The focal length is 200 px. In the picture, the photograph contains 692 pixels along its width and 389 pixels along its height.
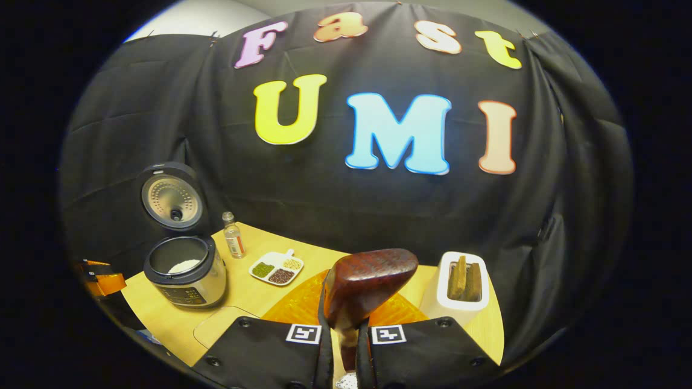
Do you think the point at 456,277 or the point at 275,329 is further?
the point at 456,277

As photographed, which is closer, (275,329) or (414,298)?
(275,329)

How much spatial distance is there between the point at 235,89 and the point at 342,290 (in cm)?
94.5

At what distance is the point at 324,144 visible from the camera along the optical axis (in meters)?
0.62

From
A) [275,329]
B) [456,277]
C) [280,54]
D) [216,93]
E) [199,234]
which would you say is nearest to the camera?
[275,329]

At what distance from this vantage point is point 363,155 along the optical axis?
60.0 centimetres

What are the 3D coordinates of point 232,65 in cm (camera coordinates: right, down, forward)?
(-54.5, -70.2, 59.3)

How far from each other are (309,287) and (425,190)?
0.56m

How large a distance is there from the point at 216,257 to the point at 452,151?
0.79 metres

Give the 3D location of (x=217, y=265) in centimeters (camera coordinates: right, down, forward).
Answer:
(-34.8, 22.0, 40.3)

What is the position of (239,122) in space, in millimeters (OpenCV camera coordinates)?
(-454, -345, 676)

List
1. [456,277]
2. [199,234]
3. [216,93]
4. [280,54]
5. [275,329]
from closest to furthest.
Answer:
1. [275,329]
2. [456,277]
3. [199,234]
4. [280,54]
5. [216,93]

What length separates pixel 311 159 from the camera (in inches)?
25.48

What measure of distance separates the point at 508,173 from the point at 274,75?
974 millimetres

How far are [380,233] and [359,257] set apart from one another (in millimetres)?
609

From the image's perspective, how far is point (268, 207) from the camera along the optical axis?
754 mm

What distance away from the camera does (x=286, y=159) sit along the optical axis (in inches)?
26.37

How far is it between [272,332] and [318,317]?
0.03 m

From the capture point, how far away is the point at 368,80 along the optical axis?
521 millimetres

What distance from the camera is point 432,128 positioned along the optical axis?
0.53m

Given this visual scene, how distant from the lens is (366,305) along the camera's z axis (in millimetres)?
72

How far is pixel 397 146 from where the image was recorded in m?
0.57

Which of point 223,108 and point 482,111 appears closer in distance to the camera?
point 482,111
